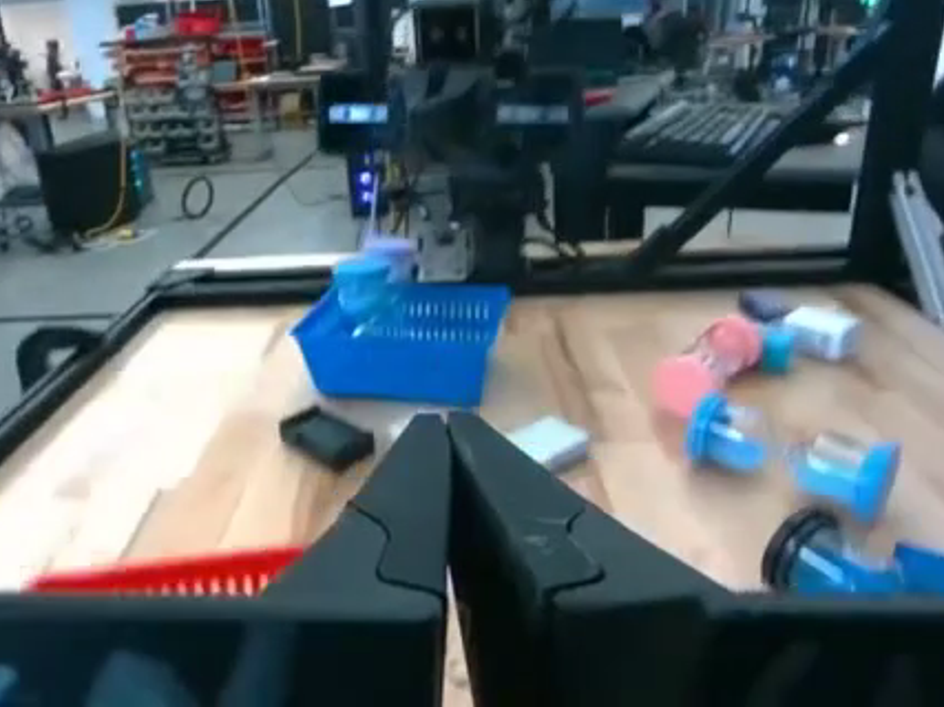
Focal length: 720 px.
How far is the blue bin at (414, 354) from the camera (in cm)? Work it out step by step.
True size ≈ 14.4 cm
Edges: (297, 339), (491, 346)
Size in the image = sqrt((491 - 297)^2 + (346 - 339)^2) = 194 px
Depth = focal length * true size / size in the image = 720 * 14.4 / 194 = 53.4 cm
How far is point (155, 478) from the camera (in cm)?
46.9
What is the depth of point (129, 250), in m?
4.11
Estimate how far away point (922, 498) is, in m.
0.39
